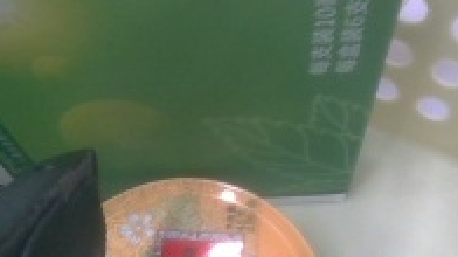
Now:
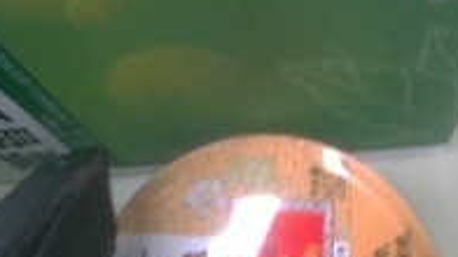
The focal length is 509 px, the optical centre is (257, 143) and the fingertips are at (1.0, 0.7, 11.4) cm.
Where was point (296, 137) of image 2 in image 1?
[216, 181]
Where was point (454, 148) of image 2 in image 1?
[352, 196]
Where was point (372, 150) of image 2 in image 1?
[282, 196]
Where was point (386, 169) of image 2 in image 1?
[296, 213]
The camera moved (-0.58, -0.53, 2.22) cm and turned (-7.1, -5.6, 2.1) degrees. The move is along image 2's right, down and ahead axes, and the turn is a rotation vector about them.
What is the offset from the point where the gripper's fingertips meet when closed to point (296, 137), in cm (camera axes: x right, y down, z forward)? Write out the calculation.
Same point in image 1: (216, 181)
Lens distortion: small
Without the rotation = (216, 181) rotated by (7.1, 5.6, -2.1) degrees = (266, 118)
Parallax in x = 266 - 296 = -30 px
Pixels from centre = 266 - 257 = 9 px
Depth = (focal length * move right - pixels from centre * move ahead) / parallax = (509 * (-0.58) - 9 * 2.22) / (-30) = (-295.22 - 19.98) / (-30) = -315.2 / (-30) = 10.5 cm
Right of the camera = (x - centre x) * depth / focal length = (296 - 257) * 10.5 / 509 = 0.8 cm
Down from the camera = (y - centre y) * depth / focal length = (137 - 143) * 10.5 / 509 = -0.1 cm
From the fingertips = (right, down, depth) - fingertips = (0.8, -0.1, 10.5) - (1.0, 0.7, 11.4) = (-0.2, -0.8, -0.9) cm
Between the fingers? maybe
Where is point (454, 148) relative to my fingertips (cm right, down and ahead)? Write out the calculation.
Same point in image 1: (352, 196)
Lens distortion: small
Without the rotation = (352, 196) rotated by (7.1, 5.6, -2.1) degrees = (405, 129)
Parallax in x = 405 - 454 = -49 px
Pixels from centre = 405 - 257 = 148 px
Depth = (focal length * move right - pixels from centre * move ahead) / parallax = (509 * (-0.58) - 148 * 2.22) / (-49) = (-295.22 - 328.56) / (-49) = -623.78 / (-49) = 12.7 cm
Right of the camera = (x - centre x) * depth / focal length = (454 - 257) * 12.7 / 509 = 4.9 cm
Down from the camera = (y - centre y) * depth / focal length = (148 - 143) * 12.7 / 509 = 0.1 cm
From the fingertips = (right, down, depth) - fingertips = (4.9, 0.1, 12.7) - (1.0, 0.7, 11.4) = (3.9, -0.6, 1.3) cm
Between the fingers? maybe
